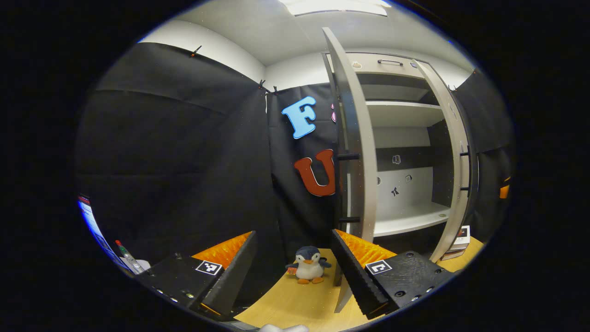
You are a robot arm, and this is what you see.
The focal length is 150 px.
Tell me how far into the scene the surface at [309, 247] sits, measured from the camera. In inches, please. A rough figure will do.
22 in

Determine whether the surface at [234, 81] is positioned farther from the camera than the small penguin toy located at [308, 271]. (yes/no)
yes

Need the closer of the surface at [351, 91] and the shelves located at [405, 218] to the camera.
the surface at [351, 91]

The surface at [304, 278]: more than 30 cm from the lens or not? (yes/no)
yes

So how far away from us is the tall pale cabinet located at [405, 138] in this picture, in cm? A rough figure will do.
53 cm

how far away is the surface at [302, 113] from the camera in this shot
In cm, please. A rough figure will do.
96 cm

